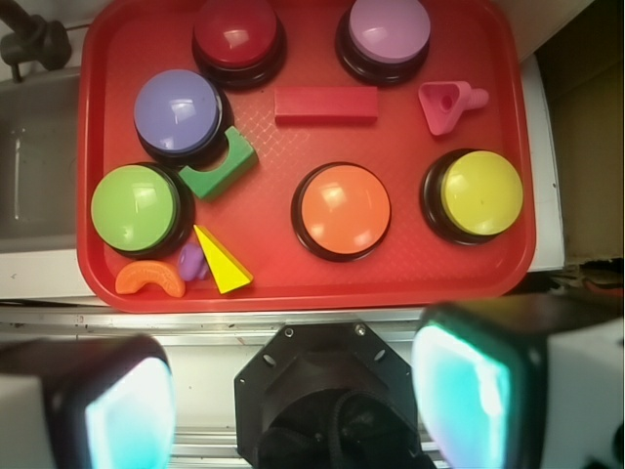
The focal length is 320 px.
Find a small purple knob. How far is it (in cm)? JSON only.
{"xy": [192, 262], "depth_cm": 26.8}
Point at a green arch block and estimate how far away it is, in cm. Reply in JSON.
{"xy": [221, 170], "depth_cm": 26.7}
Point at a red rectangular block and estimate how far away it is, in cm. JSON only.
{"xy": [325, 106], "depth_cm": 27.8}
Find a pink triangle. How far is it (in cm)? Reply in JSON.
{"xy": [443, 106], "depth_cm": 27.7}
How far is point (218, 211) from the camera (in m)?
0.284
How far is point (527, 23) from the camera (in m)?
0.259
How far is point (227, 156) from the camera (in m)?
0.276
